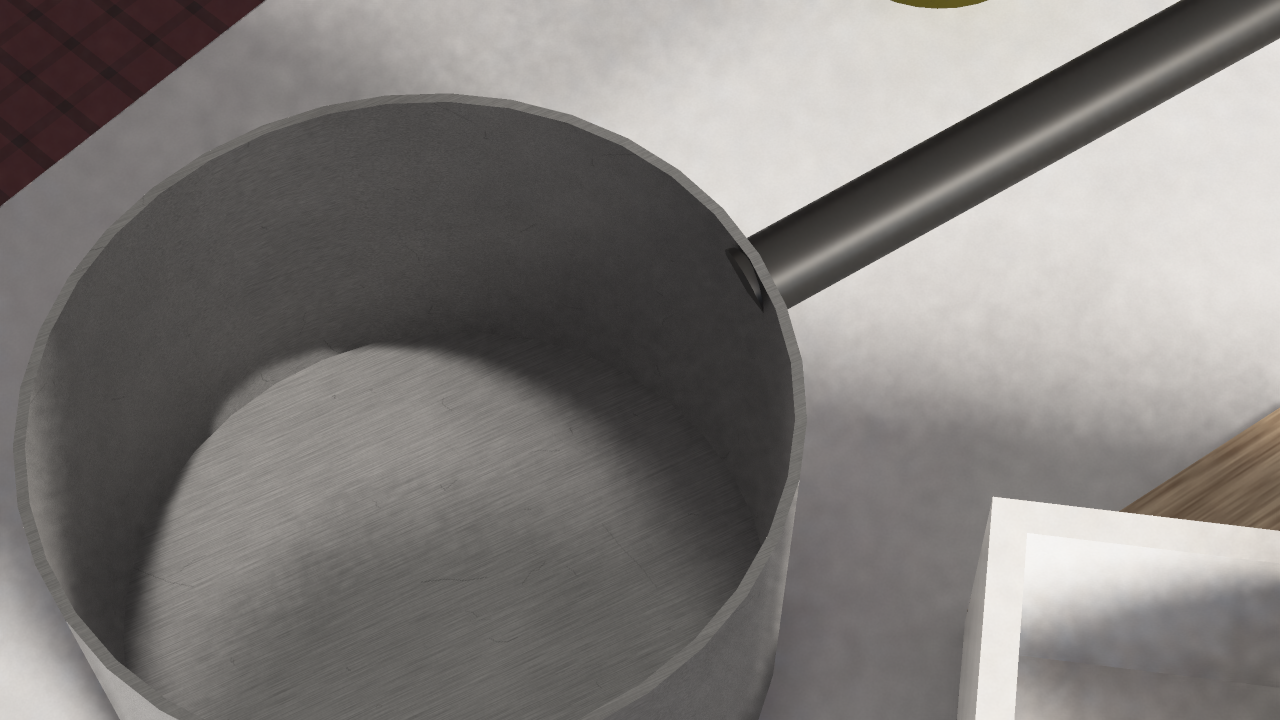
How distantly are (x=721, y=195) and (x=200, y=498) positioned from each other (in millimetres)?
195

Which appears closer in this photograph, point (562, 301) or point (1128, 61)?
point (1128, 61)

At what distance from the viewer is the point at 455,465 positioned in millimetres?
731

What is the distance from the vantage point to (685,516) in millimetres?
721

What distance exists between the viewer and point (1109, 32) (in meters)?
0.82

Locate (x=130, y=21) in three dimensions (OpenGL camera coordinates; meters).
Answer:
(-0.356, 0.237, -1.697)

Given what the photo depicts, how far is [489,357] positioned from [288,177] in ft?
0.34

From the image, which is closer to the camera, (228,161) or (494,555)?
(228,161)

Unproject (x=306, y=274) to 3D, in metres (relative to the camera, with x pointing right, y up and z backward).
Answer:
(-0.098, 0.025, -0.715)

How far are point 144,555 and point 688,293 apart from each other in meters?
0.18

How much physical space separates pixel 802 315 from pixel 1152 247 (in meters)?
0.12

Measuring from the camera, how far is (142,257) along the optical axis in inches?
25.92

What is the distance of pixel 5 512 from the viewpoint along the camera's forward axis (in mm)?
729

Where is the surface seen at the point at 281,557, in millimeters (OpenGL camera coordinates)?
(-106, -58, -715)

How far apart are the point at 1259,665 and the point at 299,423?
29.1cm

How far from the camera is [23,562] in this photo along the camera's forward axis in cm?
72.0

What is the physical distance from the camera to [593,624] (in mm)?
702

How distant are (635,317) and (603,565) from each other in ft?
0.24

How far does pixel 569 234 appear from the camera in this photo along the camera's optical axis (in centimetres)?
70.3

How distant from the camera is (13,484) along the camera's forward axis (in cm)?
73.5
